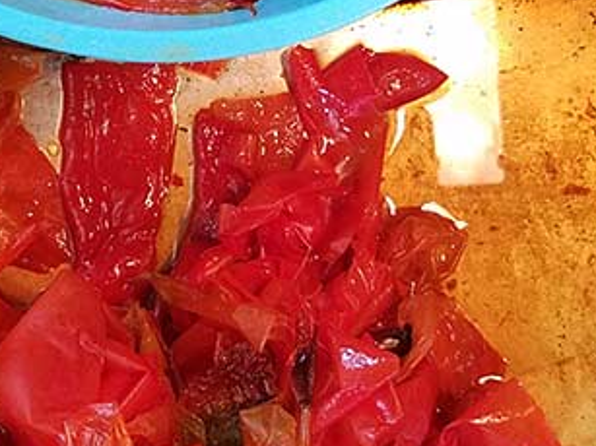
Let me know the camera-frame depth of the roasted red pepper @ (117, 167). About 0.652 meters.
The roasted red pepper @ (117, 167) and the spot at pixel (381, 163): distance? About 0.093 meters.
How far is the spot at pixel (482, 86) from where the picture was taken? About 0.676 meters.
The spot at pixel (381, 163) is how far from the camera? About 0.661 meters.
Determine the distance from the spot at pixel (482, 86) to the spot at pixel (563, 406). About 0.118 meters.
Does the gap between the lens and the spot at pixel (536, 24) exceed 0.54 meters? Yes.
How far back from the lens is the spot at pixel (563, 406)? About 0.665 meters.
